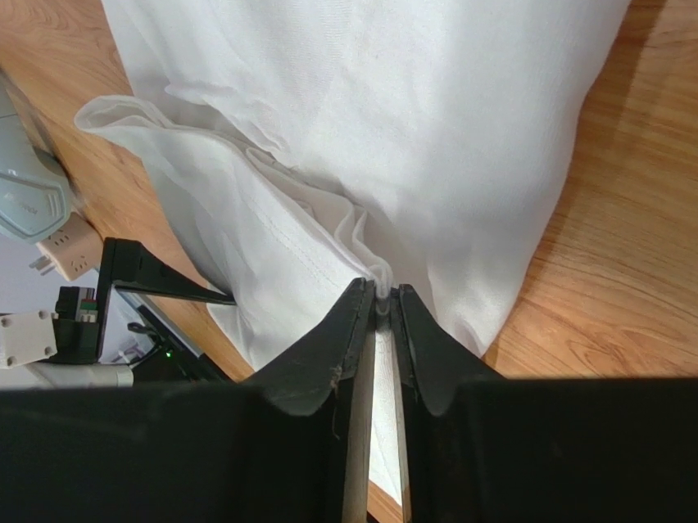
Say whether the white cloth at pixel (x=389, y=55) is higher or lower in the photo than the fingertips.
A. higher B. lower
A. higher
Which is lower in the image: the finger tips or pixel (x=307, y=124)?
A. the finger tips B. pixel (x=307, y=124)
A. the finger tips
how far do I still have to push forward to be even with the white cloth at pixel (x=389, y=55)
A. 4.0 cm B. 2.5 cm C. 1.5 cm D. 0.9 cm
A. 4.0 cm
